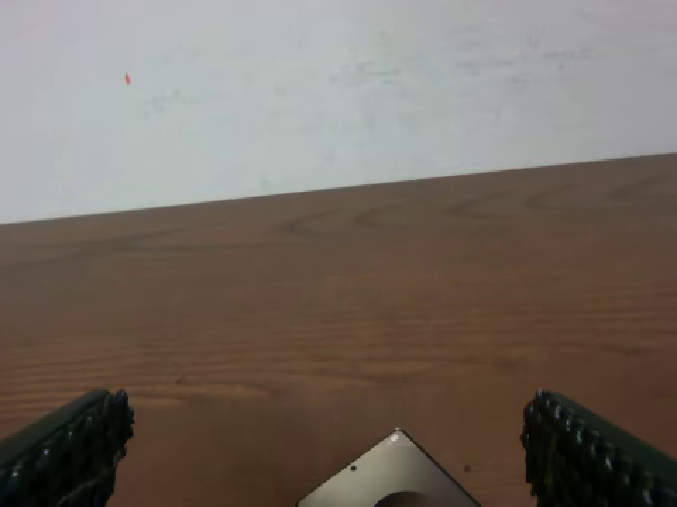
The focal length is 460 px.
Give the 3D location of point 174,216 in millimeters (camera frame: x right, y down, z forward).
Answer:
(-211, -48, 584)

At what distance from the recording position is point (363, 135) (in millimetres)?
589

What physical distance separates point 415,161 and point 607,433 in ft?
1.84

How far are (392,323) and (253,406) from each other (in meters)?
0.13

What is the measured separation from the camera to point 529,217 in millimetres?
509

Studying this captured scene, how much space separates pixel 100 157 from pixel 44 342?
27.7 centimetres

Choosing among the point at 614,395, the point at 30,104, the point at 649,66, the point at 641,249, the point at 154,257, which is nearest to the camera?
the point at 614,395

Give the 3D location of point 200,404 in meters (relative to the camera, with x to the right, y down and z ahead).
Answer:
(-0.095, 0.105, 0.313)

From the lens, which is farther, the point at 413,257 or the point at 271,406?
the point at 413,257

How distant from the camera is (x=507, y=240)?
0.47 metres

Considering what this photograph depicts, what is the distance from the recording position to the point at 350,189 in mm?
612

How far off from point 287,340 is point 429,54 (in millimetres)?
386

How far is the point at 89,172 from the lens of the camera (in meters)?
0.58

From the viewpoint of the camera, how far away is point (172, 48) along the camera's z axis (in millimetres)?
517

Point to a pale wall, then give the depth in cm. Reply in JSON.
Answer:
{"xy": [325, 85], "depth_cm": 55.3}

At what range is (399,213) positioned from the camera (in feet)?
1.78

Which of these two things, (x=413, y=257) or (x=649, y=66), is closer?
(x=413, y=257)

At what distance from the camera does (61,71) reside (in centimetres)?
51.8
